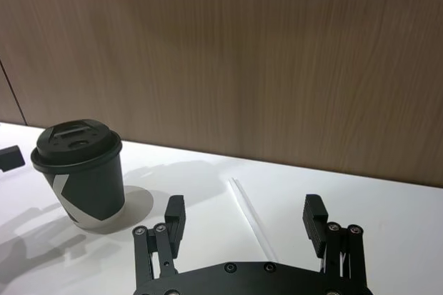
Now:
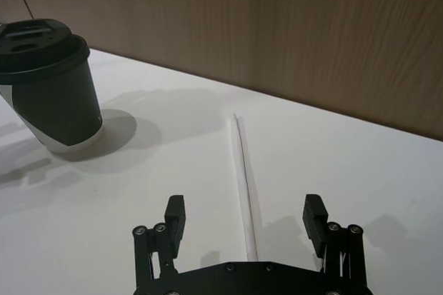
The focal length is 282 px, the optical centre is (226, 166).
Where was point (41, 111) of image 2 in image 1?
[85, 193]
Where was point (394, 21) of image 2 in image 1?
[338, 102]
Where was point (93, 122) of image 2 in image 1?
[120, 198]
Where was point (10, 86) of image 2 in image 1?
[66, 175]
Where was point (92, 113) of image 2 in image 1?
[121, 190]
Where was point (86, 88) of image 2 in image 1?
[119, 170]
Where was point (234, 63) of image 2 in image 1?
[222, 137]
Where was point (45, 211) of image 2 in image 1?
[96, 280]
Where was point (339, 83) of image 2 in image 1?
[307, 146]
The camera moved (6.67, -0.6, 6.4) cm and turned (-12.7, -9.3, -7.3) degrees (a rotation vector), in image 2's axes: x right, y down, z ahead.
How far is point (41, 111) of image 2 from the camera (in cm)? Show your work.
Match in image 1: (85, 193)
Lens distortion: small
Without the rotation = (85, 193) rotated by (12.7, 9.3, 7.3) degrees = (139, 116)
Shift in x = 139 − 41 = 98 px
Pixels from centre = 139 − 226 = -87 px
Depth = (focal length × move right − pixels from centre × move ahead) ÷ shift = (282 × 6.67 − (-87) × 6.4) ÷ 98 = (1880.94 − (-556.8)) ÷ 98 = 2437.74 ÷ 98 = 24.9 cm
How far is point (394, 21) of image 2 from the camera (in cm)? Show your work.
Match in image 1: (338, 102)
Lens distortion: small
Without the rotation = (338, 102) rotated by (12.7, 9.3, 7.3) degrees = (420, 43)
Shift in x = 420 − 394 = 26 px
Pixels from centre = 420 − 226 = 194 px
Depth = (focal length × move right − pixels from centre × move ahead) ÷ shift = (282 × 6.67 − 194 × 6.4) ÷ 26 = (1880.94 − 1241.6) ÷ 26 = 639.34 ÷ 26 = 24.6 cm
